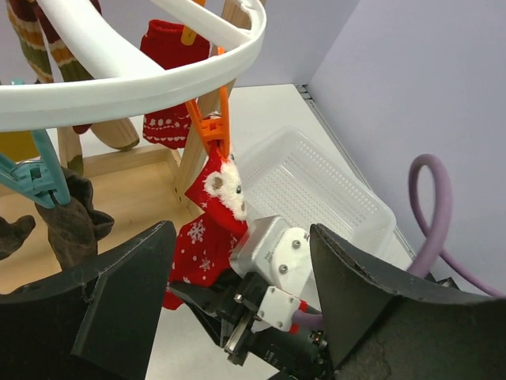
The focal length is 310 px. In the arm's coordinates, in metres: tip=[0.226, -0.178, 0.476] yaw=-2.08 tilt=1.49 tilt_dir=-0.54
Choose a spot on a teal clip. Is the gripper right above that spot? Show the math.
Teal clip: pixel (37, 180)
Spot straight below the gripper: (149, 351)
Gap right in the picture ≈ -0.096 m
Gap up in the picture ≈ 0.016 m
Picture right, in the arm's axes = (cos(yaw), sin(yaw)) = (cos(-2.08), sin(-2.08)) = (-0.487, -0.873)
Picture up, in the arm's axes = (-sin(yaw), cos(yaw)) = (0.873, -0.487)
Move = gap right · picture right + gap up · picture up = -0.096 · (-0.487, -0.873) + 0.016 · (0.873, -0.487) = (0.061, 0.076) m
Goal = tip + move = (0.226, -0.178) + (0.061, 0.076) = (0.287, -0.102) m
Distance to move = √(0.061² + 0.076²) = 0.097 m
Lined up (within 0.02 m)? 0.097 ≥ 0.02, so no
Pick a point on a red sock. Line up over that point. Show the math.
Red sock: pixel (166, 126)
Spot straight below the gripper: (149, 351)
Gap right in the picture ≈ -0.048 m (measured parallel to the ground, though from here the point appears right of the landing spot)
Gap up in the picture ≈ 0.294 m
Picture right, in the arm's axes = (cos(yaw), sin(yaw)) = (cos(-2.08), sin(-2.08)) = (-0.487, -0.873)
Picture up, in the arm's axes = (-sin(yaw), cos(yaw)) = (0.873, -0.487)
Move = gap right · picture right + gap up · picture up = -0.048 · (-0.487, -0.873) + 0.294 · (0.873, -0.487) = (0.280, -0.101) m
Goal = tip + move = (0.226, -0.178) + (0.280, -0.101) = (0.506, -0.279) m
Distance to move = √(0.280² + (-0.101)²) = 0.298 m
Lined up to begin with (within 0.02 m)? 0.298 ≥ 0.02, so no
